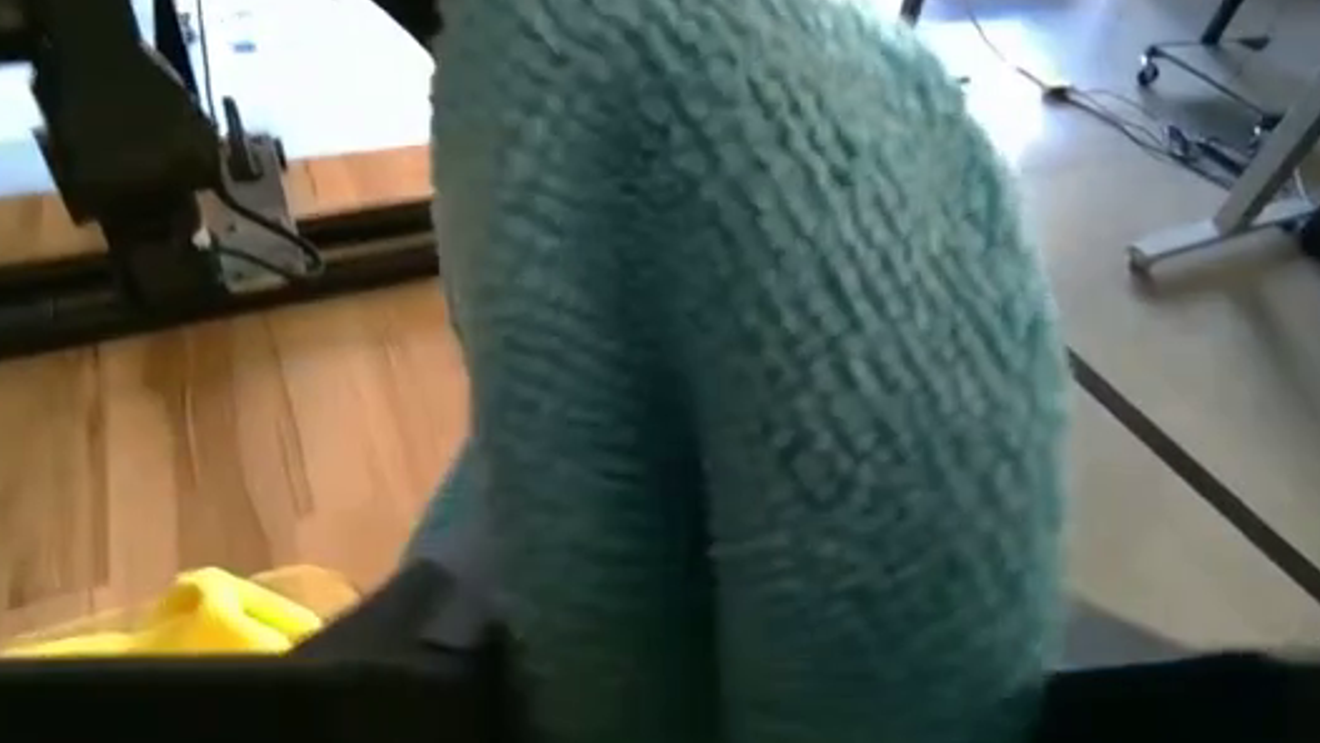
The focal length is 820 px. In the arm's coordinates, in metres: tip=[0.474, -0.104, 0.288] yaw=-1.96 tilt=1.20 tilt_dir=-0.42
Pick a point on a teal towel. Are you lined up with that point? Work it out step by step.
Teal towel: at (759, 470)
Spot straight below the gripper: below the picture
Error right in the picture ≈ -0.004 m
Error up in the picture ≈ -0.031 m, after correcting for the viewing angle (in raw pixels, the point is above the landing spot)
Picture right, in the arm's axes = (cos(yaw), sin(yaw)) = (cos(-1.96), sin(-1.96)) = (-0.379, -0.925)
Picture up, in the arm's axes = (-sin(yaw), cos(yaw)) = (0.925, -0.379)
Move = error right × picture right + error up × picture up = -0.004 × (-0.379, -0.925) + (-0.031) × (0.925, -0.379) = (-0.027, 0.015) m
Target = tip + move = (0.474, -0.104) + (-0.027, 0.015) = (0.447, -0.089) m
Distance to move = √((-0.027)² + 0.015²) = 0.031 m
Lined up (within 0.02 m)? 0.031 ≥ 0.02, so no
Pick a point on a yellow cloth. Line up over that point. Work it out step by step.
Yellow cloth: at (224, 613)
Spot straight below the gripper: below the picture
Error right in the picture ≈ -0.124 m
Error up in the picture ≈ 0.069 m
Picture right, in the arm's axes = (cos(yaw), sin(yaw)) = (cos(-1.96), sin(-1.96)) = (-0.379, -0.925)
Picture up, in the arm's axes = (-sin(yaw), cos(yaw)) = (0.925, -0.379)
Move = error right × picture right + error up × picture up = -0.124 × (-0.379, -0.925) + 0.069 × (0.925, -0.379) = (0.111, 0.089) m
Target = tip + move = (0.474, -0.104) + (0.111, 0.089) = (0.585, -0.015) m
Distance to move = √(0.111² + 0.089²) = 0.142 m
Lined up before moving (within 0.02 m)? 0.142 ≥ 0.02, so no
